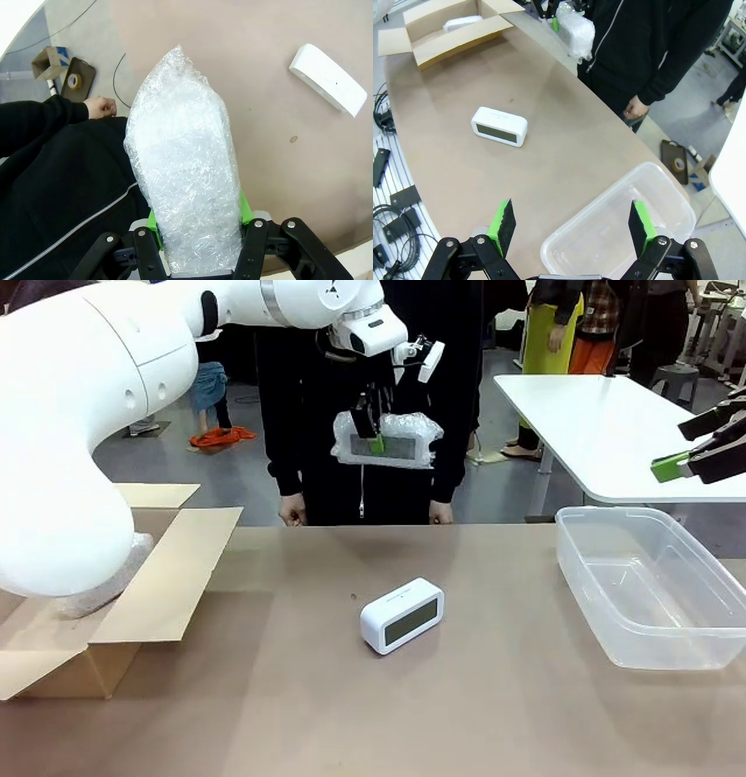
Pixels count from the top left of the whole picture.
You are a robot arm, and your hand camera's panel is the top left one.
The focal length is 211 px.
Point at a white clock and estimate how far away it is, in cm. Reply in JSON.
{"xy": [328, 79], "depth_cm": 25.1}
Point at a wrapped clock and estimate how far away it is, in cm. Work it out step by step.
Pixel: (184, 175)
Endpoints: (132, 171), (234, 153)
Apparent size = √((234 - 132)² + (171 - 153)²) = 104 px
Physical size ≈ 5.4 cm
Distance = focal length · physical size / apparent size = 211 · 5.4 / 104 = 11.0 cm
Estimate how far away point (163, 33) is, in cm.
36.1
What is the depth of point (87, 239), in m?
0.309
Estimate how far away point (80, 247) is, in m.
0.292
